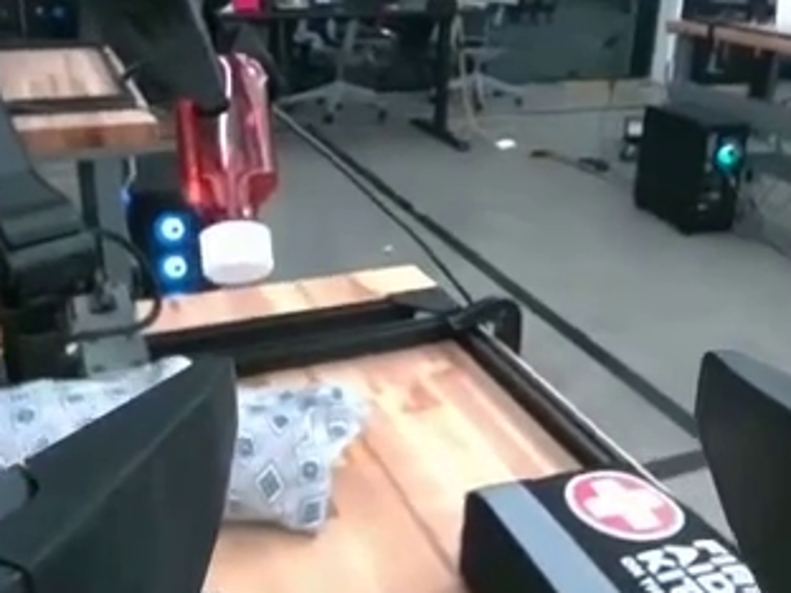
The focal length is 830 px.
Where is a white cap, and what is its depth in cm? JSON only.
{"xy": [237, 254], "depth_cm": 34.9}
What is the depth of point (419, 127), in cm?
528.9
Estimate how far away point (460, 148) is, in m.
4.865
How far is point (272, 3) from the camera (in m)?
4.403
